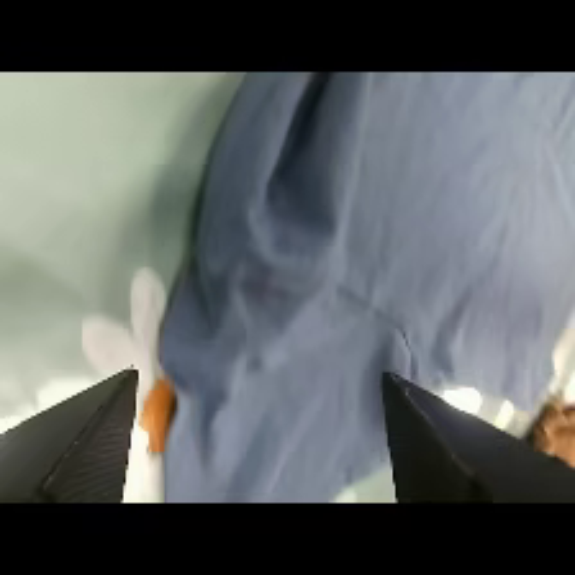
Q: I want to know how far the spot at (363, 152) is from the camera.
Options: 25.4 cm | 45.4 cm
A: 25.4 cm
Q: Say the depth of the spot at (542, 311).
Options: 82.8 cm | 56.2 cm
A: 56.2 cm
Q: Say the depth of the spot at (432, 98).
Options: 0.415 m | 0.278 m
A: 0.278 m
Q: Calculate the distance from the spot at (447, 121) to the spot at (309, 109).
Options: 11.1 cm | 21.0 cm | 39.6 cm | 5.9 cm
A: 11.1 cm
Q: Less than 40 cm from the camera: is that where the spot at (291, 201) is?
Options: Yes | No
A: Yes
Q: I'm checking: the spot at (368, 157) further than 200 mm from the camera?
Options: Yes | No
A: Yes
